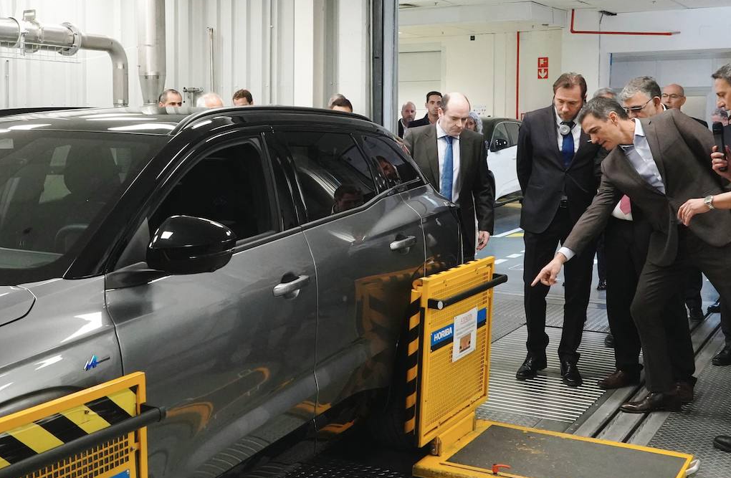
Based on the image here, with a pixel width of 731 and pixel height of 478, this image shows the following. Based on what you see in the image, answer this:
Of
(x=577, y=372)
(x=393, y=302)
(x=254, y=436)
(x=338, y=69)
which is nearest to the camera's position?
(x=254, y=436)

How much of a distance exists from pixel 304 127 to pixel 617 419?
244cm

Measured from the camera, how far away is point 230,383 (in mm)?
2715

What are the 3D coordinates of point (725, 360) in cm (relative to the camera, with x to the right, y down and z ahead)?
(230, 78, 591)

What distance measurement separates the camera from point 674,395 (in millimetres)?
4982

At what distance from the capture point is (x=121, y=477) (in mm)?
2177

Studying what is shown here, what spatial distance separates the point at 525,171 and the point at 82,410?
156 inches

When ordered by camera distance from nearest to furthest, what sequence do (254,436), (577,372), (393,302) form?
(254,436) → (393,302) → (577,372)

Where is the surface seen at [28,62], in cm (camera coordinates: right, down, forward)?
(-351, -184, 951)

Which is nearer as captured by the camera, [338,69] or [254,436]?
[254,436]

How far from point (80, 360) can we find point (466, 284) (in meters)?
2.18

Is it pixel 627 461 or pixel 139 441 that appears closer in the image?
pixel 139 441

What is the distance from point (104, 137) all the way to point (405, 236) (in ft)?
4.73

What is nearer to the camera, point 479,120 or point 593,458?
point 593,458

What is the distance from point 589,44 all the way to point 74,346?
19.2 meters

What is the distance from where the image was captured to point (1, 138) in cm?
307

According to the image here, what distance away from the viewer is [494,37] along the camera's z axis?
2101 centimetres

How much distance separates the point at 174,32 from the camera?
35.0ft

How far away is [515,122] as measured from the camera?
14998 mm

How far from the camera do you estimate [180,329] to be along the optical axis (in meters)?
2.53

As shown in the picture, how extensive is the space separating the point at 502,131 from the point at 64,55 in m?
7.51

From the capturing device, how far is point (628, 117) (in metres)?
4.69

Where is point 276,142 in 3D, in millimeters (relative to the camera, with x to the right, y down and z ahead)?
(-319, -349, 3308)
